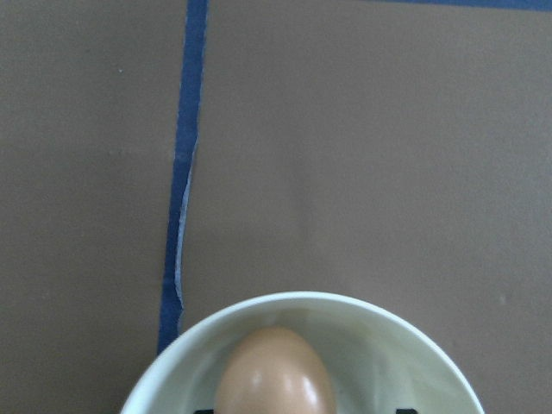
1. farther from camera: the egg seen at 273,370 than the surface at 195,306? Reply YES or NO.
NO
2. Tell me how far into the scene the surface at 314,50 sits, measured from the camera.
Roughly 186 millimeters.
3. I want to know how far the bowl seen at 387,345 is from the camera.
It's roughly 153 millimeters from the lens.
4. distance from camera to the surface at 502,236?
177 millimeters or so.
